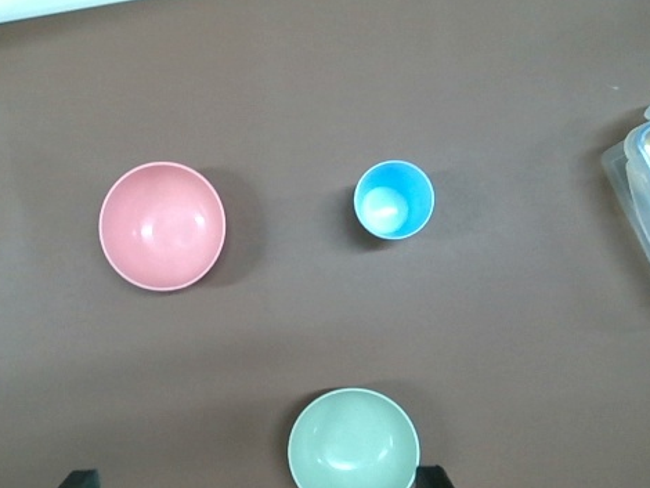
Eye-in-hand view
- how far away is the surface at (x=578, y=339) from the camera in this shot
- 59.4 cm
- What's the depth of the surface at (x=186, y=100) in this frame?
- 61.3 cm
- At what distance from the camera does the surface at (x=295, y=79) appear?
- 61.3 cm
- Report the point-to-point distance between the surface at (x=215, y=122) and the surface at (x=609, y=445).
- 56.6 cm
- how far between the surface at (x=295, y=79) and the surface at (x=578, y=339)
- 42.6 cm
